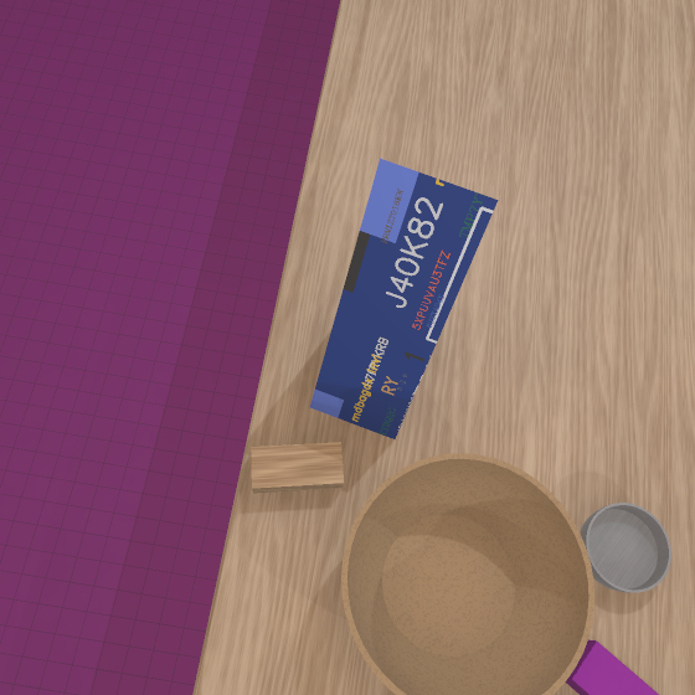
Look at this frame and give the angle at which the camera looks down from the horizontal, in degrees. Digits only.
69
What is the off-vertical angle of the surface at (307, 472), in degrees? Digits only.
90
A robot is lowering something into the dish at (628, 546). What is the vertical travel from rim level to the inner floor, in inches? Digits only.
0.5
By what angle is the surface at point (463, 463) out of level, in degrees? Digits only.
77
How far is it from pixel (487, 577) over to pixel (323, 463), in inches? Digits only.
5.1
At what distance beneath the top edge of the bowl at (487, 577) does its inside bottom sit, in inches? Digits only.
2.2
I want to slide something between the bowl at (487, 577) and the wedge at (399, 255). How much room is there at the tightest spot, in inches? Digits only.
1.8
